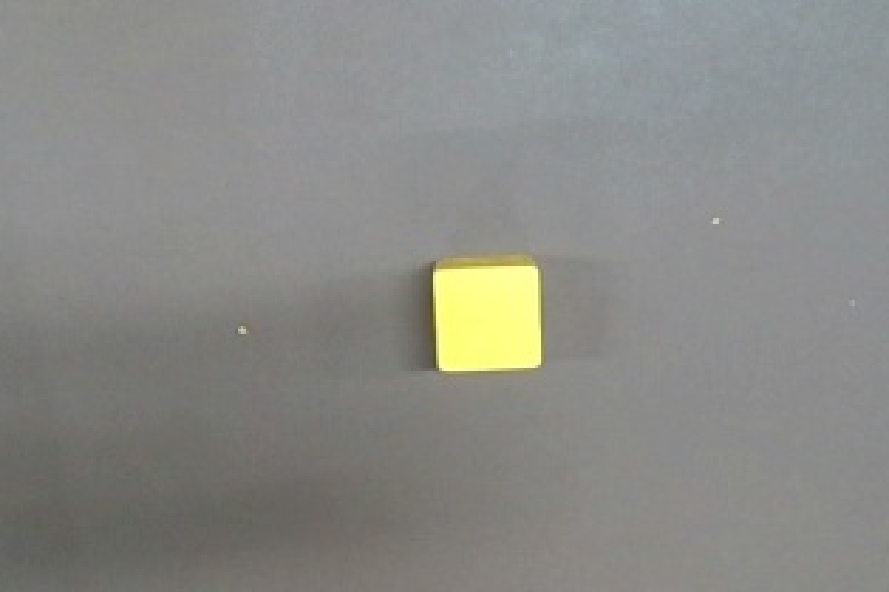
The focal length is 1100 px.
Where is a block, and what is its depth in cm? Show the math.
Position in the image: (488, 318)
Edge pixels: (428, 314), (542, 314)
Span in pixels = 542 - 428 = 114 px
True span ≈ 5.3 cm
Distance = focal length · true span / span in pixels = 1100 · 5.3 / 114 = 51.1 cm
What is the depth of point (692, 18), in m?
0.523
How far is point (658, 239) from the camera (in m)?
0.550
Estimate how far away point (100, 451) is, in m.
0.594
